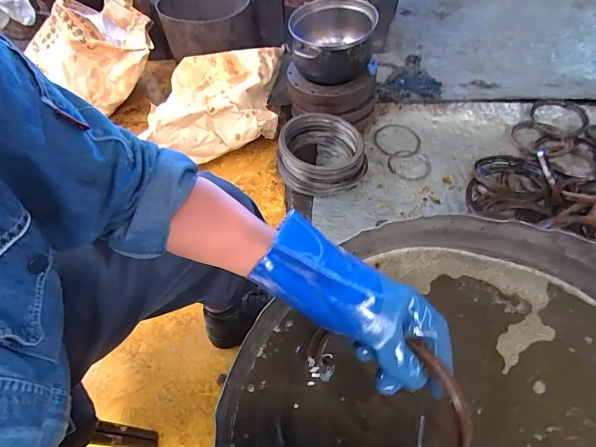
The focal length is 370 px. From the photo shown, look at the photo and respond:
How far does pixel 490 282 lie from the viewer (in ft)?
1.753

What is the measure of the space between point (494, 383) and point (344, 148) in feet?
2.309

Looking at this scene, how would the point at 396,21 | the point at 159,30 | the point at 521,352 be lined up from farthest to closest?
the point at 396,21 > the point at 159,30 > the point at 521,352

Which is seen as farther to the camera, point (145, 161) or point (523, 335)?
point (523, 335)

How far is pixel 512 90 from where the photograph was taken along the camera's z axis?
1.283m

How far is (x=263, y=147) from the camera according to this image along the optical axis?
1.083 meters

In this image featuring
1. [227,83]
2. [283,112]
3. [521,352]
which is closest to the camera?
[521,352]

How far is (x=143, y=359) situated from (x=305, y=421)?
477 millimetres

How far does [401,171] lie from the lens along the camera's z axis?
1.014m

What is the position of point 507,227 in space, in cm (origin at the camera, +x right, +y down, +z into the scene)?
(27.1, 0.7, 49.6)

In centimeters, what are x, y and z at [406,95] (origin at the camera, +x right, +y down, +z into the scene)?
(32.4, -38.1, 116.4)

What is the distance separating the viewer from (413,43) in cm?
140.5

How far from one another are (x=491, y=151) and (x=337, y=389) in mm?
907

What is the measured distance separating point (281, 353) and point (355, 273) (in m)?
0.203

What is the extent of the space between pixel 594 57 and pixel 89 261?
1713 millimetres

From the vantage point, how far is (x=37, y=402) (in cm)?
23.6

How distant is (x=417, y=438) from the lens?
1.361 feet

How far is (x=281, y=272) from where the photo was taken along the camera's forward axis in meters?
0.343

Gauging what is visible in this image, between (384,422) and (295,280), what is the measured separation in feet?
0.766

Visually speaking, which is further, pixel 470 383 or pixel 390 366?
pixel 470 383

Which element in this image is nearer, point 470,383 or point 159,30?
point 470,383

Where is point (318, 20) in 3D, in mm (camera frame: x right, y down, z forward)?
(53, -554, 1063)

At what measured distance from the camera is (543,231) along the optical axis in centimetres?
48.5
